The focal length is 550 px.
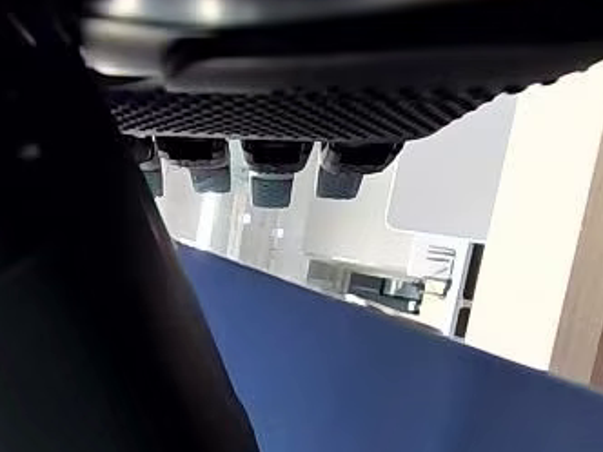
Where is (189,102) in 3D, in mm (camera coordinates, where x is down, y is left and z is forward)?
(-16, 14, 69)

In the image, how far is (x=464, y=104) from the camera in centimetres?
7.6

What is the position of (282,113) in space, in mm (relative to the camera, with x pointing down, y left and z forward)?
(-15, 3, 76)

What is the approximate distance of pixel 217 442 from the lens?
5.6 cm

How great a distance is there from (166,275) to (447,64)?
1.48 inches

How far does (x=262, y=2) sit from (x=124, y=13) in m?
0.012

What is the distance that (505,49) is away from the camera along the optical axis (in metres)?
0.060

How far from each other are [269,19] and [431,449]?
0.143 m

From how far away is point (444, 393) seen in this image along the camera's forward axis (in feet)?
0.533

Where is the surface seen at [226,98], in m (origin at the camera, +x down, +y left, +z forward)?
(-0.016, 0.009, 0.068)

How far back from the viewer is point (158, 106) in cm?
7.0

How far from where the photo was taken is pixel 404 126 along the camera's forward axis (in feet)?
0.276

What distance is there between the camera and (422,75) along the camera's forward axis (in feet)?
0.216

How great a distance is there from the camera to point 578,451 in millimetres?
169

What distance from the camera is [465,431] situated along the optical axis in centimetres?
16.4

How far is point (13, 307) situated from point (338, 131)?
0.056m
